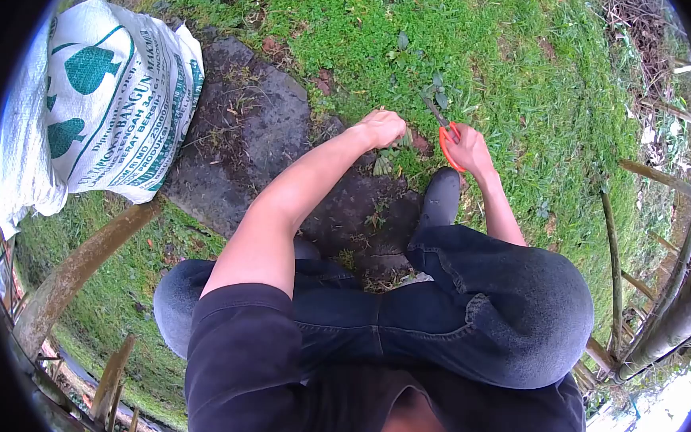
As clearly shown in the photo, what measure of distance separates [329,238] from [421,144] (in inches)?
12.84

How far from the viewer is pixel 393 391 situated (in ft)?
0.659

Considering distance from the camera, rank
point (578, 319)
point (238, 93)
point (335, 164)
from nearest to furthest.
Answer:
point (578, 319)
point (335, 164)
point (238, 93)

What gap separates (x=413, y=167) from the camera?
57.1 cm

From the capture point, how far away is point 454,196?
0.530 meters

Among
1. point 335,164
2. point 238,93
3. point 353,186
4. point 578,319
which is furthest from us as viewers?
point 353,186

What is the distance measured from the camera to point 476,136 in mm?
401

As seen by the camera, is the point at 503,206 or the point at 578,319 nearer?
the point at 578,319

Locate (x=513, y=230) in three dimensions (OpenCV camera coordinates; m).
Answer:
(0.288, 0.024, 0.348)

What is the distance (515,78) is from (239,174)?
846mm

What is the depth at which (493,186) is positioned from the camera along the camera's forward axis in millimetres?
367

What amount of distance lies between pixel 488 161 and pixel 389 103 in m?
0.259

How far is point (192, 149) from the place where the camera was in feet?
1.509

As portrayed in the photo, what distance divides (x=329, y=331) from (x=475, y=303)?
216 millimetres

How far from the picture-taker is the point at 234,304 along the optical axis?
0.602 feet

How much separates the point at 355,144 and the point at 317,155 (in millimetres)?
86

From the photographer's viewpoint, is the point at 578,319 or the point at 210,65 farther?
the point at 210,65

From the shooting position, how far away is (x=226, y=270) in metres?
0.210

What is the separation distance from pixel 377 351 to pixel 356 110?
487 mm

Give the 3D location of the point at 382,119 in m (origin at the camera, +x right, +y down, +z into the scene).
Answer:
(0.072, -0.192, 0.456)

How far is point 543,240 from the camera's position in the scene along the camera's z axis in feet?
2.475

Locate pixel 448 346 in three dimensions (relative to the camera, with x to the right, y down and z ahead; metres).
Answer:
(0.113, 0.145, 0.227)

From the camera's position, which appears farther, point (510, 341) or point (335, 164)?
point (335, 164)
